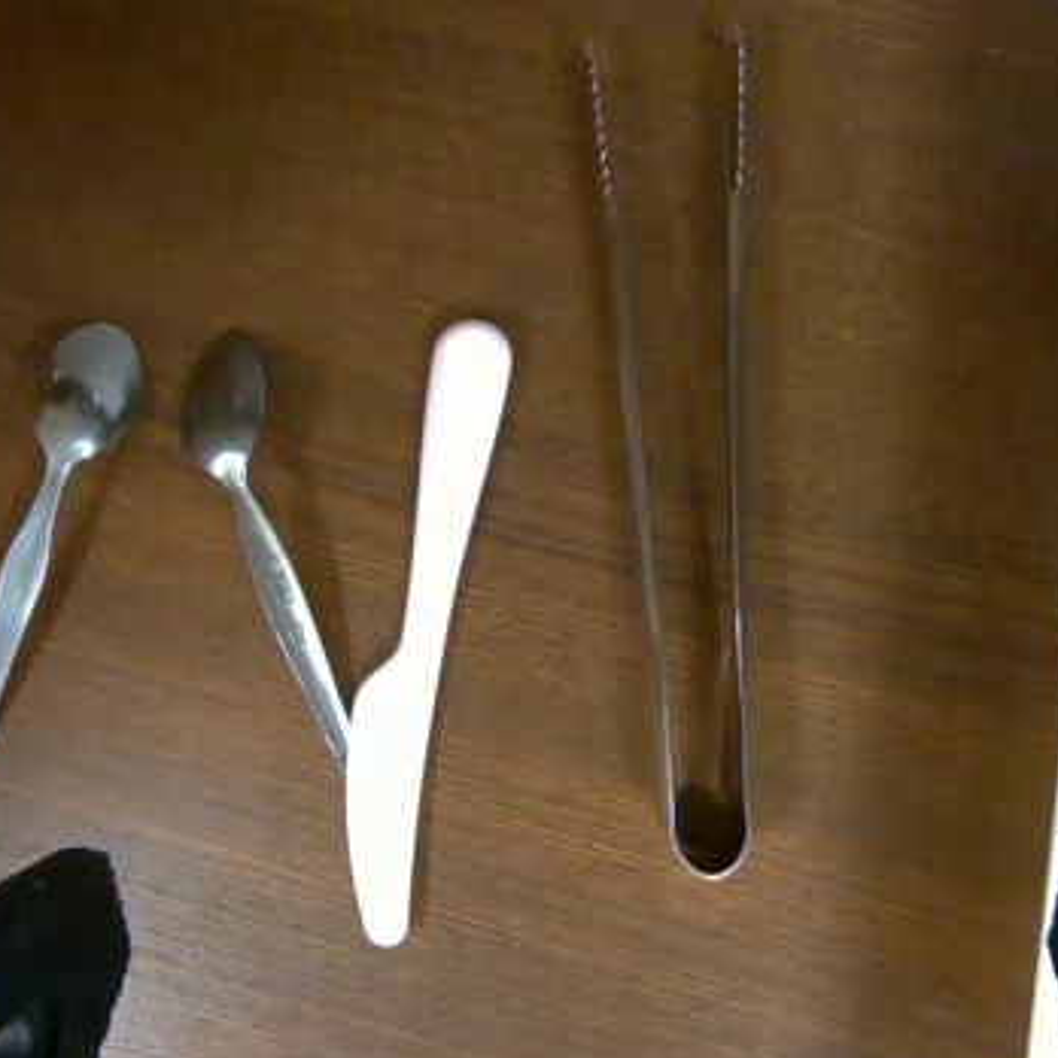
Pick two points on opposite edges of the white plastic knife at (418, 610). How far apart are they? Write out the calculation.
Real size ≈ 16.9 cm
Endpoints: (362, 913), (472, 321)
Apparent size = √((472 - 362)² + (913 - 321)²) = 602 px
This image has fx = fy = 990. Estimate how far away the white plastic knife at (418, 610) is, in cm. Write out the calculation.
Depth = focal length × real size / apparent size = 990 × 16.9 / 602 = 27.8 cm
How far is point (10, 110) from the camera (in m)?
0.293
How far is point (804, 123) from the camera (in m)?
0.276
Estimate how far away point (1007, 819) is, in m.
0.266
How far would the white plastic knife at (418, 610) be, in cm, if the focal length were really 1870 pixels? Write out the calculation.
Depth = focal length × real size / apparent size = 1870 × 16.9 / 602 = 52.5 cm
